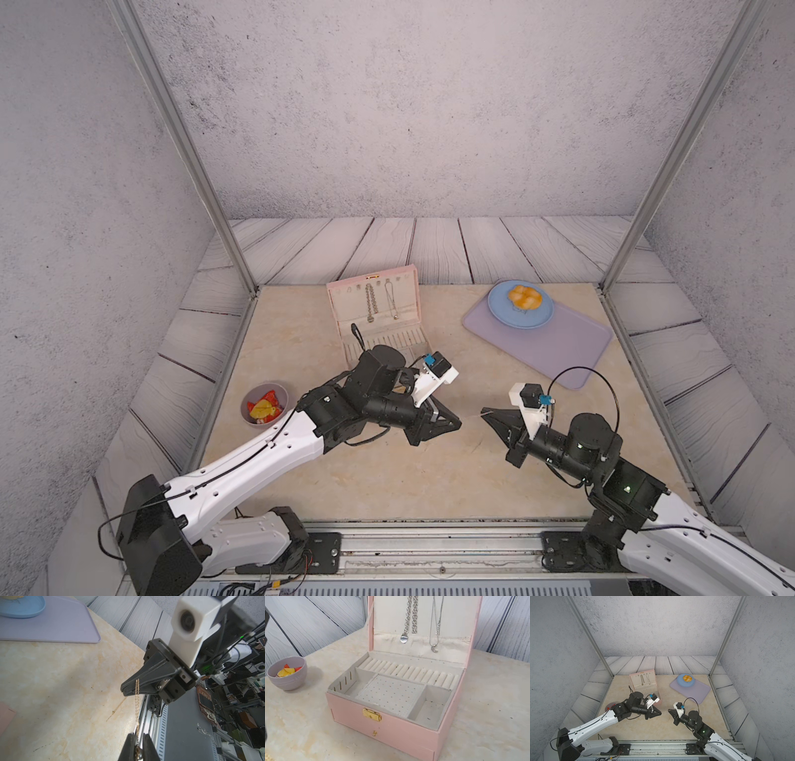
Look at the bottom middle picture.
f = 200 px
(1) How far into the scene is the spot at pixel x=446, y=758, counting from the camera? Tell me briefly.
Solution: I'd estimate 35.3 cm.
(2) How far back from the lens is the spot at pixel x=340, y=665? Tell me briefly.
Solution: About 60.1 cm.
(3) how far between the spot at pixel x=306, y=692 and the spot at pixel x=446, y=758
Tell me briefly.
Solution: My estimate is 36.4 cm.
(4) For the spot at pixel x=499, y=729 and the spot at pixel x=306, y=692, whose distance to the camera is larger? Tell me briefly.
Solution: The spot at pixel x=306, y=692, it's more distant.
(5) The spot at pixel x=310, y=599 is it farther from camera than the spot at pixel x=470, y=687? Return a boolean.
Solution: True
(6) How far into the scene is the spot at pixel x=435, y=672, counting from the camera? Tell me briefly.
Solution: About 42.8 cm.
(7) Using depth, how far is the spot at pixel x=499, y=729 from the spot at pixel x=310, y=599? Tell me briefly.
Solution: My estimate is 69.6 cm.
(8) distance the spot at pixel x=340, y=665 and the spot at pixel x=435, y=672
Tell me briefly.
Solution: Just about 31.0 cm.
